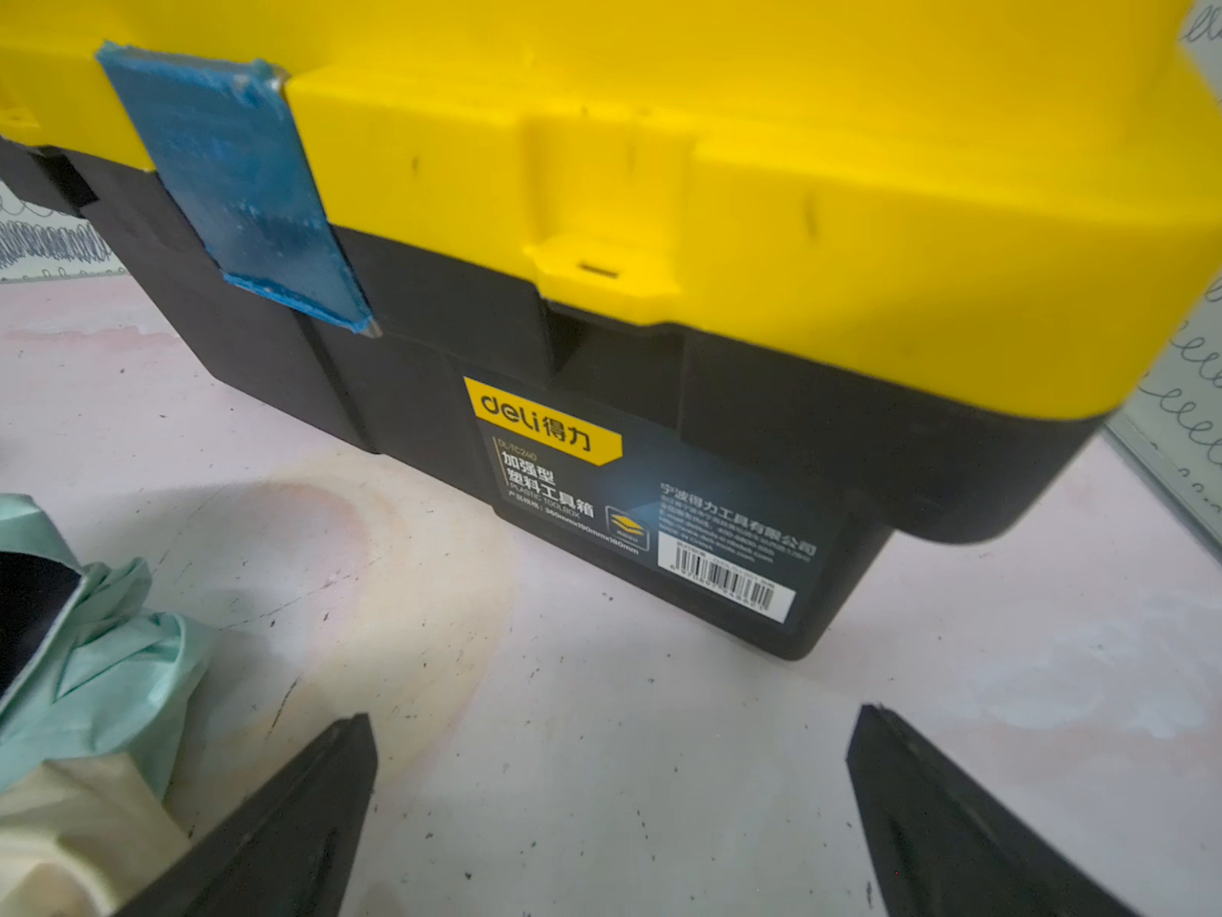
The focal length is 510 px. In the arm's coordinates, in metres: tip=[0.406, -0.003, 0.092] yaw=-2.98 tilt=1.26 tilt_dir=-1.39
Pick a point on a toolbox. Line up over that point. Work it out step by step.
Toolbox: at (595, 199)
Going straight down, the gripper lands at: (617, 837)
Error right in the image: about -0.001 m
Error up in the image: about 0.053 m
Image right, in the arm's axes = (cos(yaw), sin(yaw)) = (cos(-2.98), sin(-2.98)) = (-0.987, -0.161)
Image up, in the arm's axes = (-sin(yaw), cos(yaw)) = (0.161, -0.987)
Move = error right * image right + error up * image up = -0.001 * (-0.987, -0.161) + 0.053 * (0.161, -0.987) = (0.010, -0.052) m
Goal = tip + move = (0.406, -0.003) + (0.010, -0.052) = (0.416, -0.055) m
Length of the move = sqrt(0.010^2 + (-0.052)^2) = 0.053 m
Lined up to begin with (within 0.02 m)? 0.053 >= 0.02, so no
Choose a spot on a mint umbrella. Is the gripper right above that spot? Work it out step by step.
Mint umbrella: at (118, 659)
Going straight down, the gripper lands at: (617, 837)
Error right in the image: about -0.140 m
Error up in the image: about 0.030 m
Image right, in the arm's axes = (cos(yaw), sin(yaw)) = (cos(-2.98), sin(-2.98)) = (-0.987, -0.161)
Image up, in the arm's axes = (-sin(yaw), cos(yaw)) = (0.161, -0.987)
Move = error right * image right + error up * image up = -0.140 * (-0.987, -0.161) + 0.030 * (0.161, -0.987) = (0.143, -0.007) m
Goal = tip + move = (0.406, -0.003) + (0.143, -0.007) = (0.549, -0.010) m
Length of the move = sqrt(0.143^2 + (-0.007)^2) = 0.143 m
Lined up (within 0.02 m)? 0.143 >= 0.02, so no
